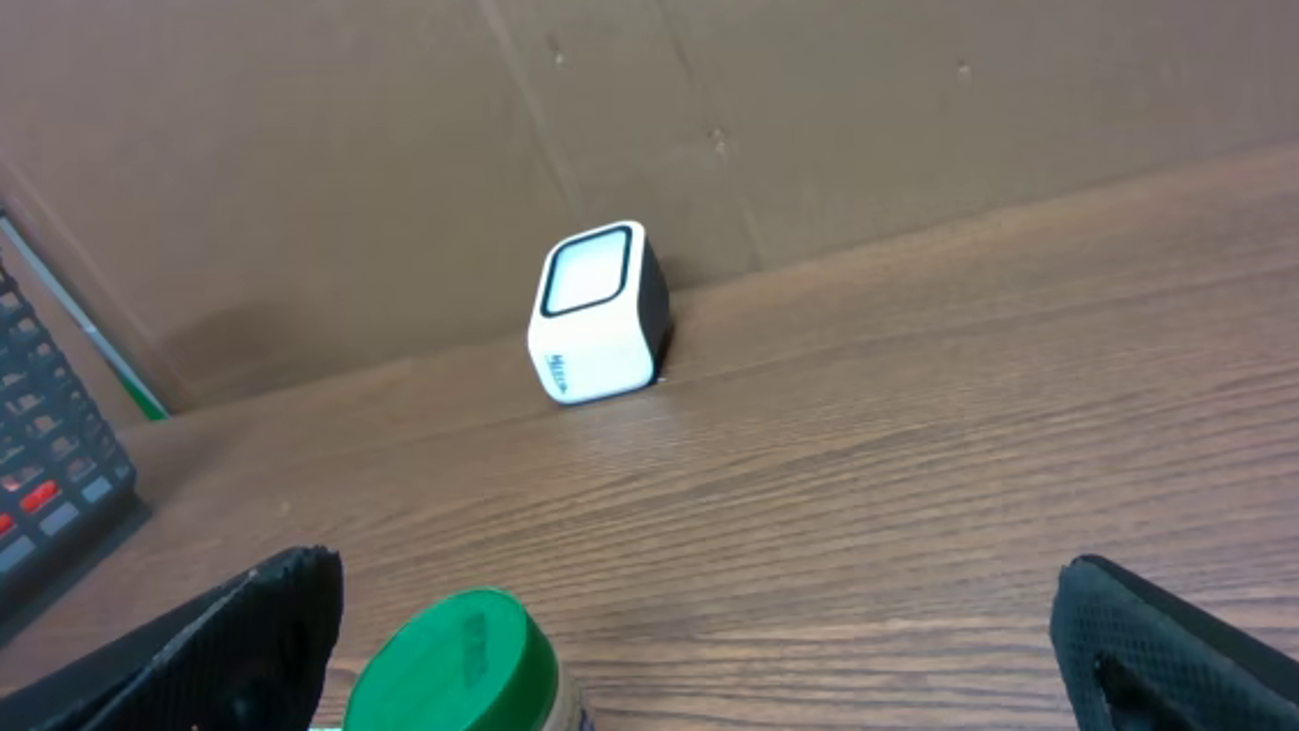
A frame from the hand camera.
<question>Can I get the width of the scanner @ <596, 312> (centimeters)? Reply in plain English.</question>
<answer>In reality, the scanner @ <596, 312> is 10.8 centimeters wide.</answer>
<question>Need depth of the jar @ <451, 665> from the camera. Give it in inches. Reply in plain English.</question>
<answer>Measured from the camera, the jar @ <451, 665> is 9.6 inches away.</answer>
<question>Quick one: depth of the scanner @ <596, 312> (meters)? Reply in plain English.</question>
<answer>From where the picture was taken, the scanner @ <596, 312> is about 0.529 meters away.</answer>
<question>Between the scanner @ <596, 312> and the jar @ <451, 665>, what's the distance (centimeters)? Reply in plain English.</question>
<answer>The scanner @ <596, 312> and the jar @ <451, 665> are 30.9 centimeters apart.</answer>
